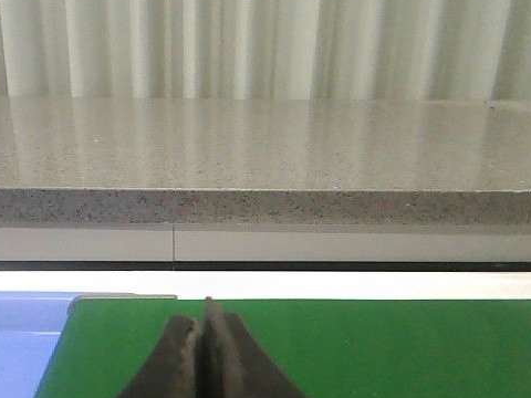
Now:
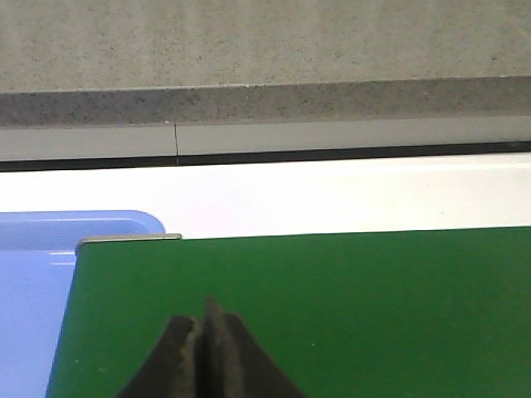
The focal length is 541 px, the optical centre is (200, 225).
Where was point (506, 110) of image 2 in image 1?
[485, 225]
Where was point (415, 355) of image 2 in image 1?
[421, 397]
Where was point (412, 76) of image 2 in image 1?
[394, 189]
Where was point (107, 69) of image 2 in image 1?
[114, 177]
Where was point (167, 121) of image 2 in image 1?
[166, 221]
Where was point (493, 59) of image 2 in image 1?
[467, 180]
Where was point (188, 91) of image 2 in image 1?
[188, 193]
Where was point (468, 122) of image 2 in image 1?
[451, 235]
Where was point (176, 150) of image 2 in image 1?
[173, 256]
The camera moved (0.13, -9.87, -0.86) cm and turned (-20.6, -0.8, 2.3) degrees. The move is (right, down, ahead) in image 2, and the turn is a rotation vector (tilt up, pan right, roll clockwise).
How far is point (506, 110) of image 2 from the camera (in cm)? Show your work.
In image 1: (485, 225)
Lens distortion: small
With the camera's turn undone = (485, 225) rotated by (20.6, 0.8, -2.3) degrees = (512, 8)
Parallax in y = 8 - 110 = -102 px
Pixels from centre = 8 - 225 = -217 px
Depth = (focal length * move down - pixels from centre * move ahead) / parallax = (541 * (-9.87) - (-217) * (-0.86)) / (-102) = (-5339.67 - 186.62) / (-102) = -5526.29 / (-102) = 54.2 cm
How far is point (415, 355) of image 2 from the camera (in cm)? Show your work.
In image 1: (421, 397)
Lens distortion: small
With the camera's turn undone = (421, 397) rotated by (20.6, 0.8, -2.3) degrees = (423, 189)
Parallax in y = 189 - 355 = -166 px
Pixels from centre = 189 - 225 = -36 px
Depth = (focal length * move down - pixels from centre * move ahead) / parallax = (541 * (-9.87) - (-36) * (-0.86)) / (-166) = (-5339.67 - 30.96) / (-166) = -5370.63 / (-166) = 32.4 cm
